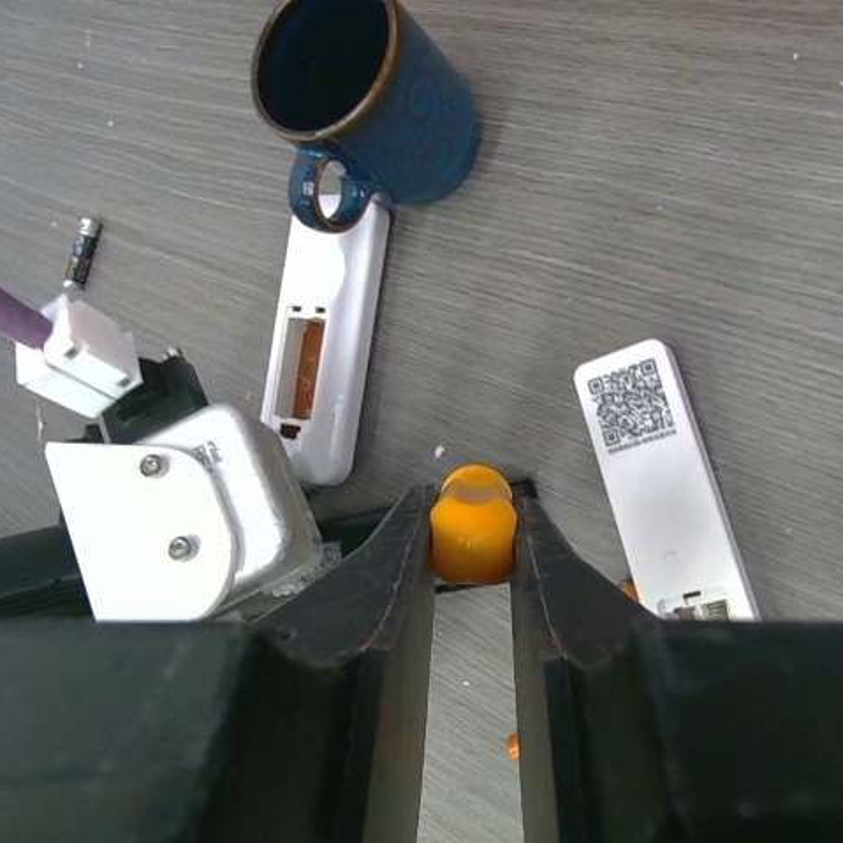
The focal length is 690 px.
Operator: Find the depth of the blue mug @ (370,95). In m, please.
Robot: 0.229 m
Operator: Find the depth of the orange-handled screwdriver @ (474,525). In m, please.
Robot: 0.120 m
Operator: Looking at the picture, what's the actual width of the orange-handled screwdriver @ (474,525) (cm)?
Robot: 1.5 cm
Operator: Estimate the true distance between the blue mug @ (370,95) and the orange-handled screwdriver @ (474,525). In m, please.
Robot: 0.172 m
